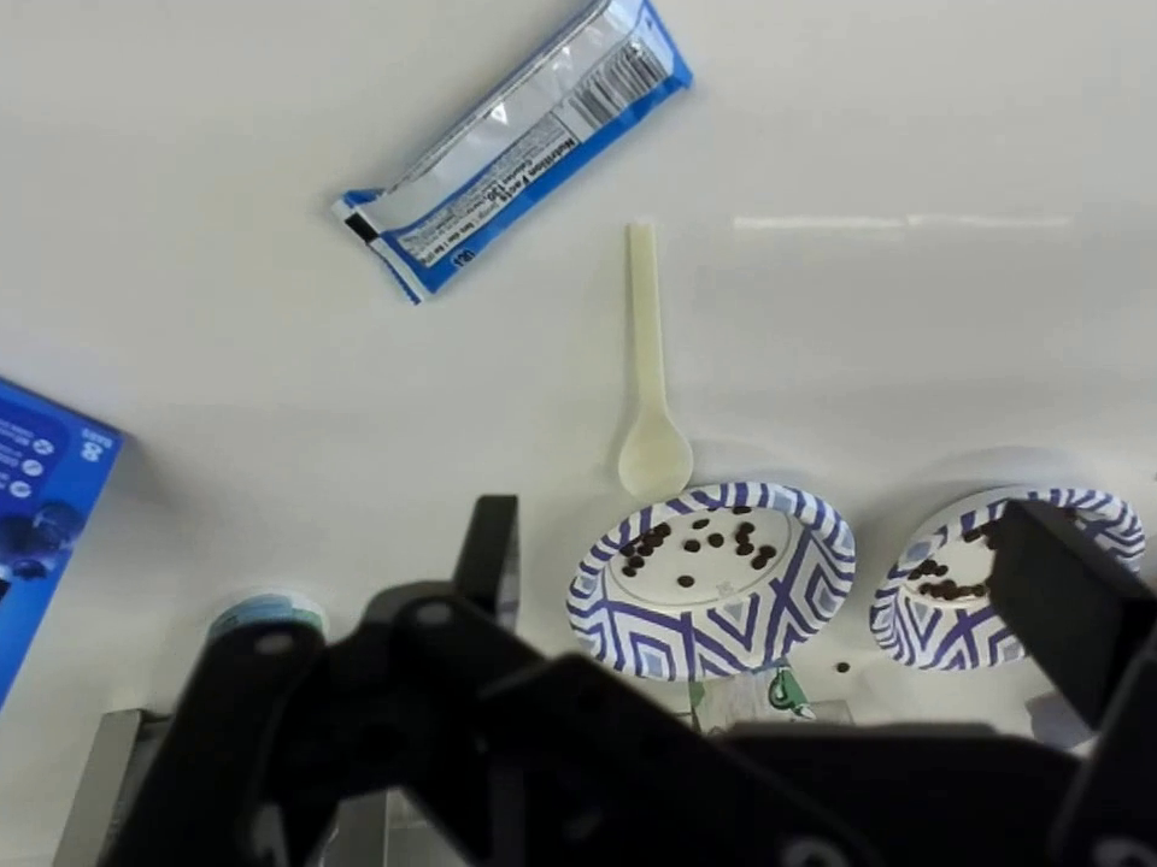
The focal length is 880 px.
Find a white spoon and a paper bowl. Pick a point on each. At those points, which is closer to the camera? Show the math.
White spoon: at (658, 453), depth ≈ 43.0 cm
Paper bowl: at (696, 609), depth ≈ 50.7 cm
Depths: 43.0 < 50.7
Answer: white spoon
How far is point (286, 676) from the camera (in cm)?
10.1
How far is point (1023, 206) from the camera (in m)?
0.37
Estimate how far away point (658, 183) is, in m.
0.34
